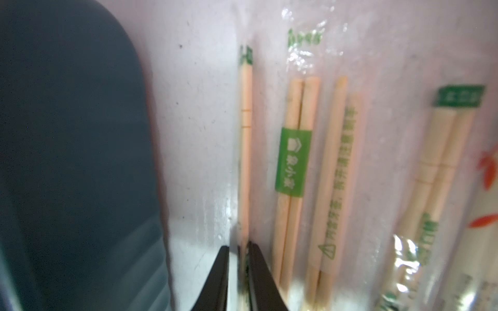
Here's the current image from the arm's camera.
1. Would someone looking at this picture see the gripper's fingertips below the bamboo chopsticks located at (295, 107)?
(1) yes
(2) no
(1)
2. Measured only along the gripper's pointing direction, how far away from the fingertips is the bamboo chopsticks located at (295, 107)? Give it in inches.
0.4 inches
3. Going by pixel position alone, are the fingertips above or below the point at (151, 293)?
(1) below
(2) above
(2)
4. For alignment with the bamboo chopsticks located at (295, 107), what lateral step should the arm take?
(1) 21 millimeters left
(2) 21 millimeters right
(2)
